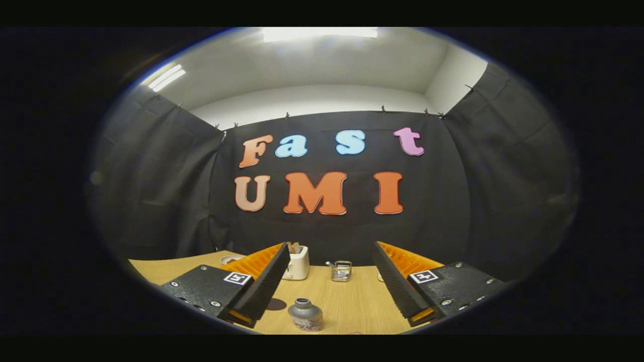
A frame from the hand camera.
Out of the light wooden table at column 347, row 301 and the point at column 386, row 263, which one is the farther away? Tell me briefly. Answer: My answer is the light wooden table at column 347, row 301.
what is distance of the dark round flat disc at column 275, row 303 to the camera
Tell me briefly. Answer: I'd estimate 15.7 inches.
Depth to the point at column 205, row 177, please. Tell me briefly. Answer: Depth: 39.4 inches.
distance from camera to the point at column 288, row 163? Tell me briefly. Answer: I'd estimate 40.5 inches.
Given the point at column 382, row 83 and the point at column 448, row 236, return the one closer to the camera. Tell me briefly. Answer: Looks like the point at column 448, row 236.
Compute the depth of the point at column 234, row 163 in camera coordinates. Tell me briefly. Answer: Looks like 43.8 inches.
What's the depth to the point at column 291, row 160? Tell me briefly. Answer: Roughly 40.5 inches from the viewpoint.
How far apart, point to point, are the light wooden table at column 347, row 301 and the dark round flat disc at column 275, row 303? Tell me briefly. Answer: It's about 9.7 inches.
